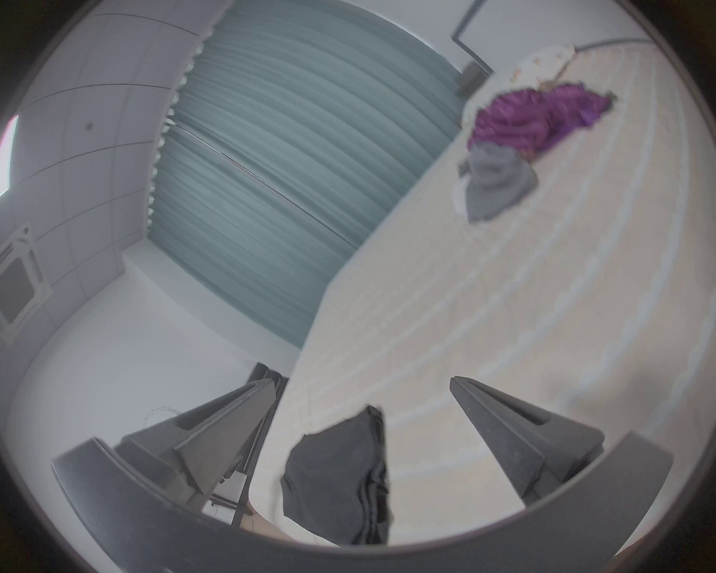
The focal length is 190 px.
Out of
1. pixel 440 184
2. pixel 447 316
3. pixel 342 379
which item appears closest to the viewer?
pixel 447 316

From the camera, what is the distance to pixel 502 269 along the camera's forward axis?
24.2 cm

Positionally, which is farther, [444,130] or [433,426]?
[444,130]

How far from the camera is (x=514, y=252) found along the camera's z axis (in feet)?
0.777

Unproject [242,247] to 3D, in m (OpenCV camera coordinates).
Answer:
(-1.190, -0.407, 1.811)

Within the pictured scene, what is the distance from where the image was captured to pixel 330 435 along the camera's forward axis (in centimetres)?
32.7

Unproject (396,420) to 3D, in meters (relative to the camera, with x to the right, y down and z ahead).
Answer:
(0.058, 0.199, 0.251)

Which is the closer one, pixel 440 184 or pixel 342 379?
pixel 342 379

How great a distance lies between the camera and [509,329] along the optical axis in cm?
19.1

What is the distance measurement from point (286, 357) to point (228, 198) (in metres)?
1.954

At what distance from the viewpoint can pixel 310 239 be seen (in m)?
1.713

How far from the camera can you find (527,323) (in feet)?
0.570

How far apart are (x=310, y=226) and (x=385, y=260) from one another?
1.142m

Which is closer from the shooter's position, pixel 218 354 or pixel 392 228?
pixel 392 228

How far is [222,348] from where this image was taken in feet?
6.680

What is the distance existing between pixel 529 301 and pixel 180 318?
295.6cm

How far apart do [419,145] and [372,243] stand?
2.912ft

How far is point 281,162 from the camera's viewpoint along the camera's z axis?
4.450 ft

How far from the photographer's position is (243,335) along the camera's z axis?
2138mm

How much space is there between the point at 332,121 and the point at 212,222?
60.92 inches

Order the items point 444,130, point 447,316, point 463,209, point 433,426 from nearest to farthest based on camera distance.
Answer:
point 433,426
point 447,316
point 463,209
point 444,130

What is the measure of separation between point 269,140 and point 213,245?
1283 mm

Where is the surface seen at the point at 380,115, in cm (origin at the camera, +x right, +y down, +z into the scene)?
(16.5, -124.8, 112.2)
